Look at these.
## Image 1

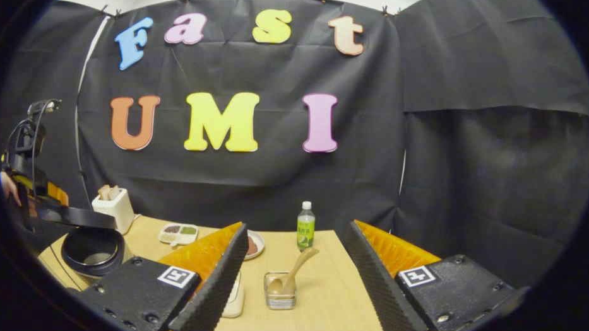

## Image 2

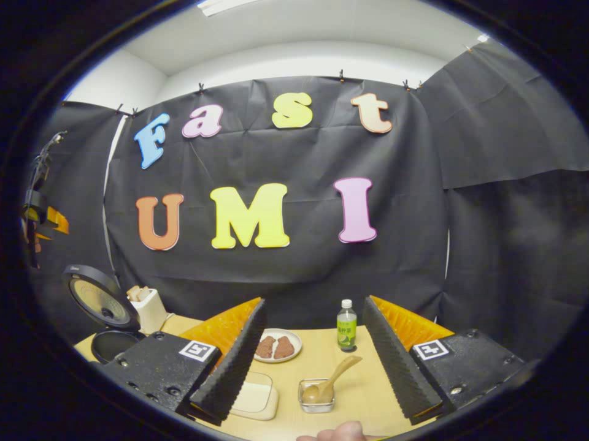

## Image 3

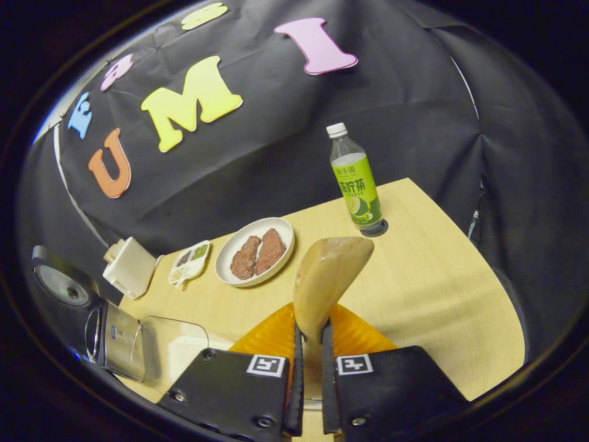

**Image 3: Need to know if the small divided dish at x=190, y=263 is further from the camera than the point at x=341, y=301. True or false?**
True.

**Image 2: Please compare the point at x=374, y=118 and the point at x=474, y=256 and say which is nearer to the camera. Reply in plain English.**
The point at x=474, y=256 is closest.

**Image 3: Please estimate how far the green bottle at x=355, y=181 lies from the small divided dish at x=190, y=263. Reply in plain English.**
They're about 51.2cm apart.

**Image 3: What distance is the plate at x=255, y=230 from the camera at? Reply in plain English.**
49.8cm, roughly.

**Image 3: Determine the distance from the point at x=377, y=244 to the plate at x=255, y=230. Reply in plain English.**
The distance is about 30.4cm.

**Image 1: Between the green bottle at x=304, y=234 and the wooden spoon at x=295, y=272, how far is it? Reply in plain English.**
approx 24.6cm

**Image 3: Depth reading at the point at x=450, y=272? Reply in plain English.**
Somewhere near 20.2cm.

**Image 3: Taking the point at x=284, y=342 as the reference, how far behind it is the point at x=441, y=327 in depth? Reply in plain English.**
It's 6.4cm deeper.

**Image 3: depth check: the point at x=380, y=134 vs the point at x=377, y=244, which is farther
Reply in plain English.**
The point at x=380, y=134 is the more distant one.

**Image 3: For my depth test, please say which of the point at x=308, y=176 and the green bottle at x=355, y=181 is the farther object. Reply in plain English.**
I think the point at x=308, y=176.

